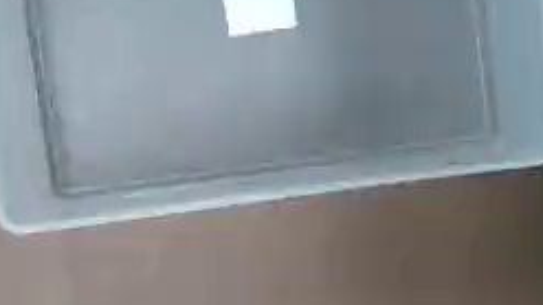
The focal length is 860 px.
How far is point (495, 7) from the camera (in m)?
0.54
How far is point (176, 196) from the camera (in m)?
0.52
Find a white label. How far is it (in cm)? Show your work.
Location: (258, 7)
Edges: (225, 9), (293, 0)
Size in the image = √((293 − 225)² + (9 − 0)²) = 69 px
Physical size ≈ 4.5 cm
Depth = focal length × physical size / size in the image = 860 × 4.5 / 69 = 56.1 cm
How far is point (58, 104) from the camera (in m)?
0.57
